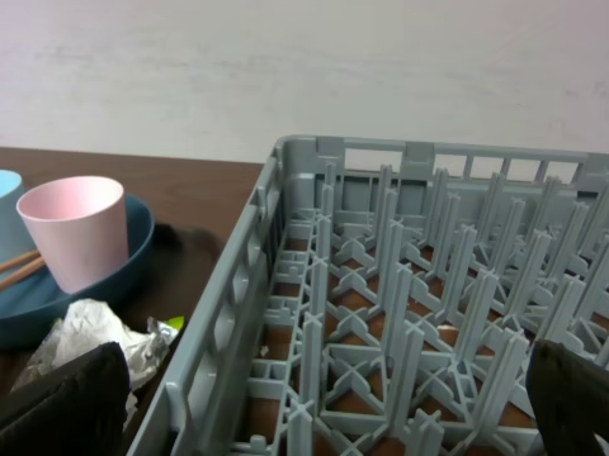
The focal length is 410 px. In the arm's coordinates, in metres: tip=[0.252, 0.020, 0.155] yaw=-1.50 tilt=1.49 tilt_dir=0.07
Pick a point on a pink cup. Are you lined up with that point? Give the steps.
Pink cup: at (86, 233)
Where the gripper would land if lowered vertically: below the image
Offset right in the image ≈ -0.172 m
Offset up in the image ≈ 0.196 m
Image right, in the arm's axes = (cos(yaw), sin(yaw)) = (cos(-1.50), sin(-1.50)) = (0.071, -0.997)
Image up, in the arm's axes = (-sin(yaw), cos(yaw)) = (0.997, 0.071)
Move = offset right · image right + offset up · image up = -0.172 · (0.071, -0.997) + 0.196 · (0.997, 0.071) = (0.183, 0.185) m
New position = tip + move = (0.252, 0.020) + (0.183, 0.185) = (0.435, 0.205) m
Length of the move = √(0.183² + 0.185²) = 0.260 m
Lined up (within 0.02 m)? 0.260 ≥ 0.02, so no
